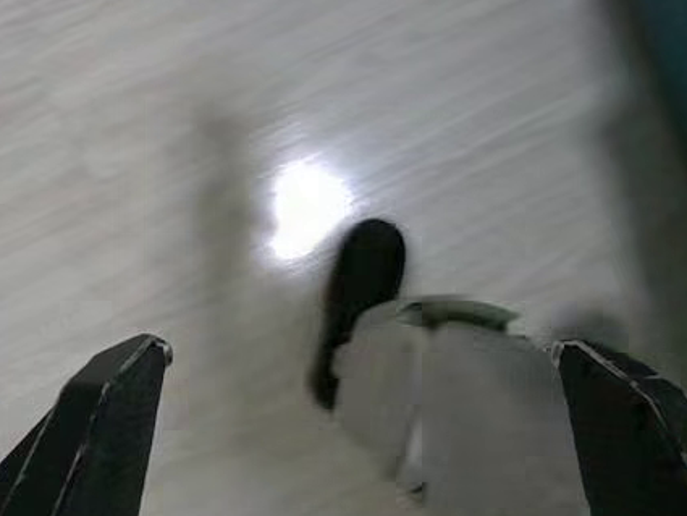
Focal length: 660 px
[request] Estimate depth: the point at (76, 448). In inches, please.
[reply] 3.0 inches
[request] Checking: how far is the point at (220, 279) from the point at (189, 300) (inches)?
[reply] 1.4 inches
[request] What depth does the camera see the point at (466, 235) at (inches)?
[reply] 24.5 inches
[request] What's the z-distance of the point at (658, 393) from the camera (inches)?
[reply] 3.4 inches
